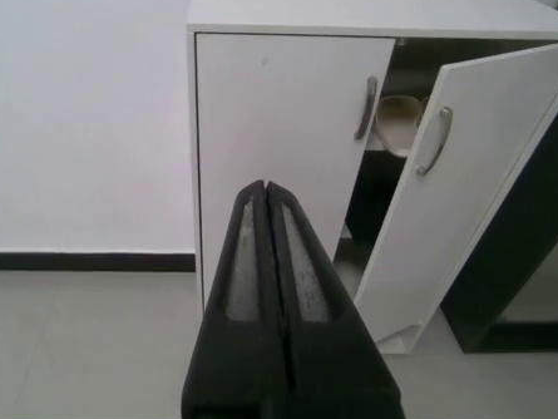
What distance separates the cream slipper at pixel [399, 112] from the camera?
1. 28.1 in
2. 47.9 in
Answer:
1.
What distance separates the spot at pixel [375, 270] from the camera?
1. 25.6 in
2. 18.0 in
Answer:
1.
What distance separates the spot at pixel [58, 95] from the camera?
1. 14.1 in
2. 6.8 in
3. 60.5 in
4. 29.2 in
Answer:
4.
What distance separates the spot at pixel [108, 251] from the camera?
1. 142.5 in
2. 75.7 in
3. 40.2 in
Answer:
3.
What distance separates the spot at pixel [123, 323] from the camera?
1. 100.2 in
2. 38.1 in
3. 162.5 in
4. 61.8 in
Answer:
2.
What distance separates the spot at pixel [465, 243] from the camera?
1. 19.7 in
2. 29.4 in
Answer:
2.
